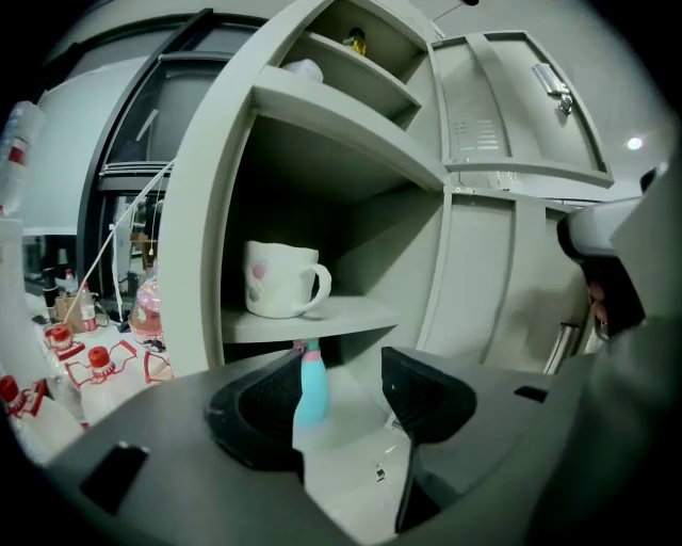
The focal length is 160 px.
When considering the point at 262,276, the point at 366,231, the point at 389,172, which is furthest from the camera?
the point at 366,231

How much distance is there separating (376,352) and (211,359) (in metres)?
0.29

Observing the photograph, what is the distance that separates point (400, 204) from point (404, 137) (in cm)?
15.1

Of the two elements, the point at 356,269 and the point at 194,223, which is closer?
the point at 194,223

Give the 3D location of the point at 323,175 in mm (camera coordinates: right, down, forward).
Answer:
(-34, -175, 268)

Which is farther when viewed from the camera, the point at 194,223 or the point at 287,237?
the point at 287,237

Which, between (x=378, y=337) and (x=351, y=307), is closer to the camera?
(x=351, y=307)

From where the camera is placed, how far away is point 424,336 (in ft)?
0.69

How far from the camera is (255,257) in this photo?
0.528 feet

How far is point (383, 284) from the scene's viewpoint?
31.3 cm

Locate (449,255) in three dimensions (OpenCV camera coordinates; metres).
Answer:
(0.149, -0.022, 0.201)

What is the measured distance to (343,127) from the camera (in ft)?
0.38

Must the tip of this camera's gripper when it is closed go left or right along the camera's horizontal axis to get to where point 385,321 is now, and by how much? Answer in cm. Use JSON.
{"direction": "right", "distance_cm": 6.0}

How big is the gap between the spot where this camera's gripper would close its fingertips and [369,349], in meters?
0.26

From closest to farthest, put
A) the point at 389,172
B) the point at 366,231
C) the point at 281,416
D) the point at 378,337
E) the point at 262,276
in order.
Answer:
the point at 281,416, the point at 262,276, the point at 389,172, the point at 378,337, the point at 366,231

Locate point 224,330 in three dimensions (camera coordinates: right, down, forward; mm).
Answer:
(-119, 59, 136)

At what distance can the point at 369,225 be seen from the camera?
36.2cm

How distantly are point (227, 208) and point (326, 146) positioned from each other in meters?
0.15

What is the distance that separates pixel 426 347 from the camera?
216 millimetres

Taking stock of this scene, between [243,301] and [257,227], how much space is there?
0.29m

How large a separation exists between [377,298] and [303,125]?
30.0cm

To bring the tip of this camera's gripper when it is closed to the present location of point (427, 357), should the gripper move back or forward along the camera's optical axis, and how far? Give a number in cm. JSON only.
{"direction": "back", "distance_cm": 4.3}

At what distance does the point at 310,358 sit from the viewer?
22.5cm

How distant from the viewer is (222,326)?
0.14 metres

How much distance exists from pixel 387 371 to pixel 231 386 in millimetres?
79

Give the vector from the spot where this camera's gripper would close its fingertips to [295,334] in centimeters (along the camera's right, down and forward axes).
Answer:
(-6.2, 2.0, 6.5)

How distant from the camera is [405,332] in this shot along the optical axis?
0.26 m
